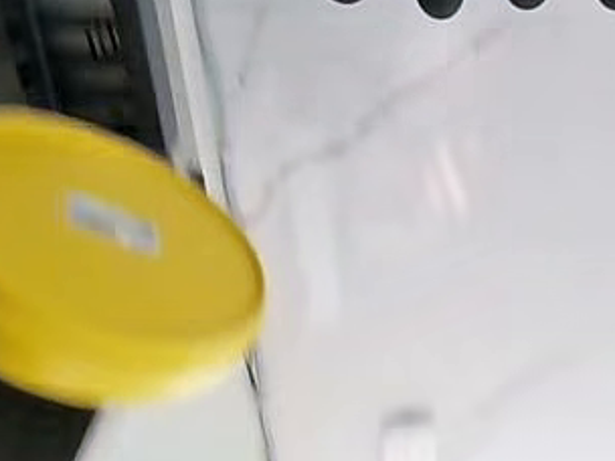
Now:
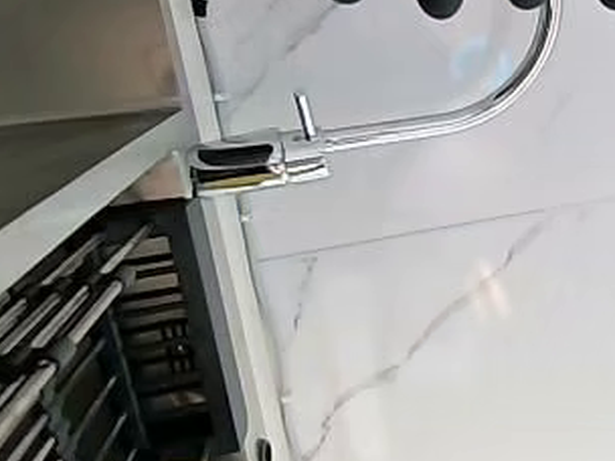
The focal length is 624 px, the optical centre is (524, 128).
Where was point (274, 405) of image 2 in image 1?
[212, 151]
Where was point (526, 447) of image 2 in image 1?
[472, 247]
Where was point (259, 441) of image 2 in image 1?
[192, 169]
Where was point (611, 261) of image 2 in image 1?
[580, 68]
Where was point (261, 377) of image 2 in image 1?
[200, 124]
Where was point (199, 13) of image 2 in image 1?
out of view
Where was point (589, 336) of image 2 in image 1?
[547, 143]
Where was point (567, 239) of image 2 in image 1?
[537, 36]
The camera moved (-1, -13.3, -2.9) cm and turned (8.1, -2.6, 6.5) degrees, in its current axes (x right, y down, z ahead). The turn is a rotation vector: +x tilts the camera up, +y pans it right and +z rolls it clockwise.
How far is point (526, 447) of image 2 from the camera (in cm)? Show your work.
Same point in image 1: (472, 247)
Lens distortion: small
Corrected for the turn = (472, 247) rotated by (-8.1, 2.6, -6.5) degrees = (518, 345)
Disparity in y = 345 - 447 = -102 px
Pixels from centre = 345 - 128 = 217 px
Depth = (focal length · move down - pixels from centre · move ahead) / disparity = (624 · (-13.3) - 217 · (-2.9)) / (-102) = (-8299.2 - (-629.3)) / (-102) = -7669.9 / (-102) = 75.2 cm
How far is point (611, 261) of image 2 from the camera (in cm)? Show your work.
Same point in image 1: (580, 68)
Lens distortion: small
Corrected for the turn = (580, 68) rotated by (-8.1, 2.6, -6.5) degrees = (606, 149)
Disparity in y = 149 - 261 = -112 px
Pixels from centre = 149 - 128 = 21 px
Depth = (focal length · move down - pixels from centre · move ahead) / disparity = (624 · (-13.3) - 21 · (-2.9)) / (-112) = (-8299.2 - (-60.9)) / (-112) = -8238.3 / (-112) = 73.6 cm
